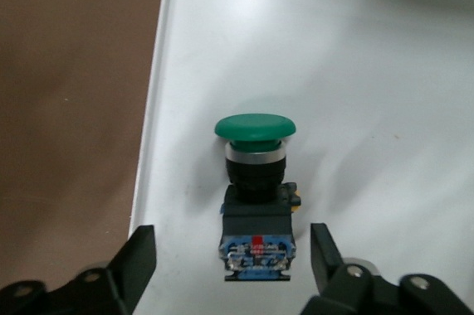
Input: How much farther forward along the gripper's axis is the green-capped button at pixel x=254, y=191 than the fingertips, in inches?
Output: 0.7 inches
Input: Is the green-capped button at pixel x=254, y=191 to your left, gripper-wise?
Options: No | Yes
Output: No
